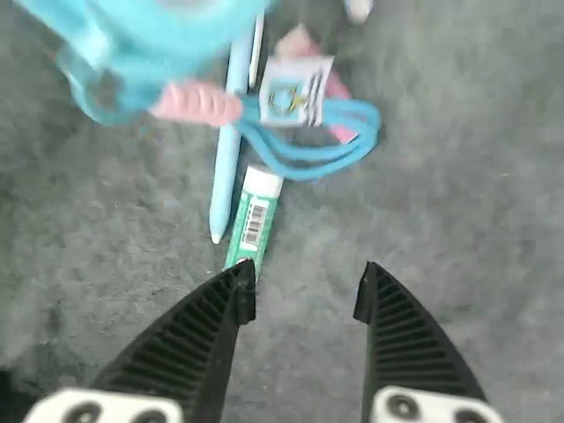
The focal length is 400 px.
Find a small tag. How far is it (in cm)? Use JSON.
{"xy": [289, 92], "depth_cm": 20.8}
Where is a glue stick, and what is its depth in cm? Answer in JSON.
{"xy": [250, 220], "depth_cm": 22.6}
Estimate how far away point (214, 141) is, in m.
0.22
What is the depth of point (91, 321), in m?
0.24
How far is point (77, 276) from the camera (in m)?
0.23
